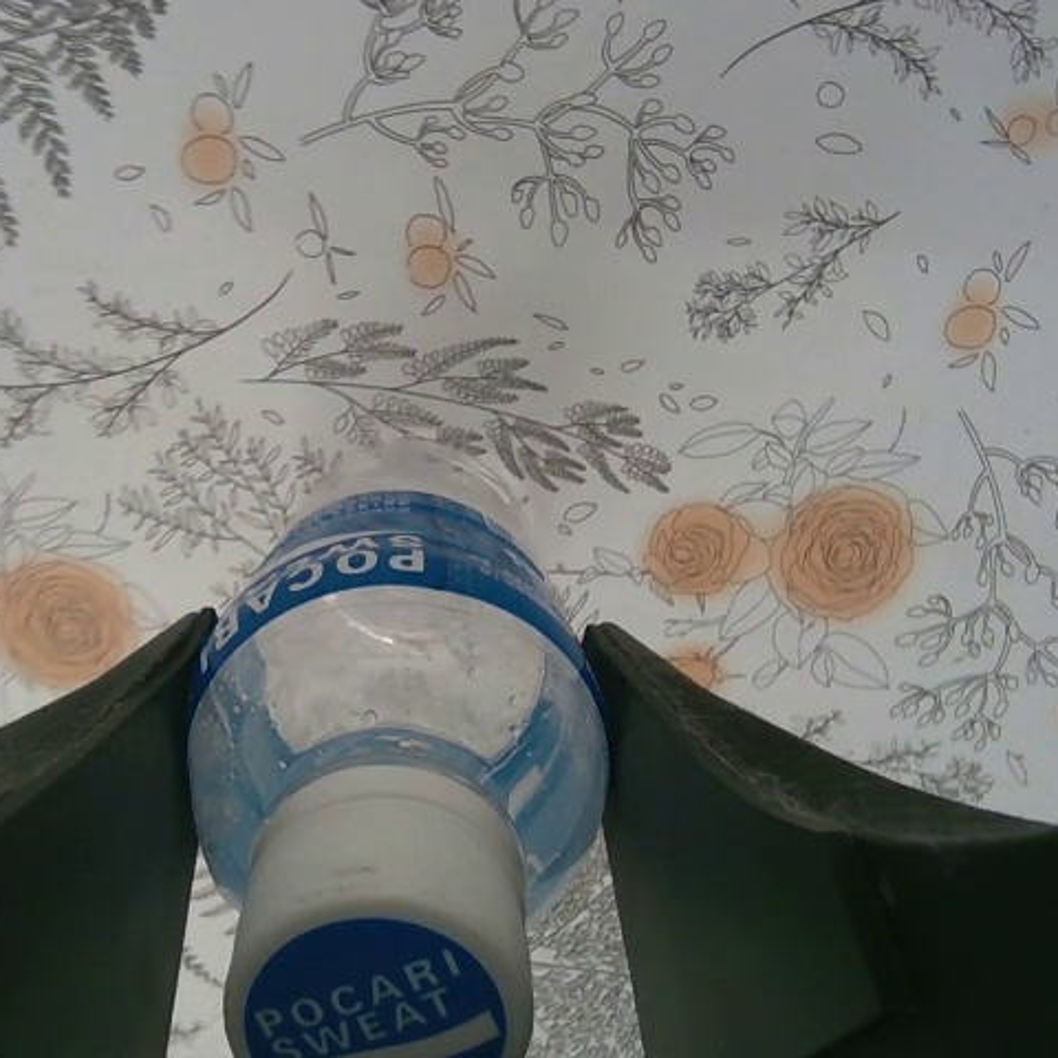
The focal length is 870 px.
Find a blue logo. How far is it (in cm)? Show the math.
Pixel: (362, 986)
Opposite edges: (252, 988), (497, 988)
Size in the image = 497 − 252 = 245 px
Real size ≈ 2.4 cm
Distance = focal length × real size ÷ size in the image = 870 × 2.4 ÷ 245 = 8.5 cm
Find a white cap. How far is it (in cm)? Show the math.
Pixel: (382, 937)
Opposite edges: (243, 911), (523, 911)
Size in the image = 523 − 243 = 280 px
Real size ≈ 2.9 cm
Distance = focal length × real size ÷ size in the image = 870 × 2.9 ÷ 280 = 9.0 cm
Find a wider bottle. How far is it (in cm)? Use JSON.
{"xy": [397, 739], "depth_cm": 10.2}
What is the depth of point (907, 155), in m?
0.209
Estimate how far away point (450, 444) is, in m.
0.227
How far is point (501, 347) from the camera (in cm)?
22.0
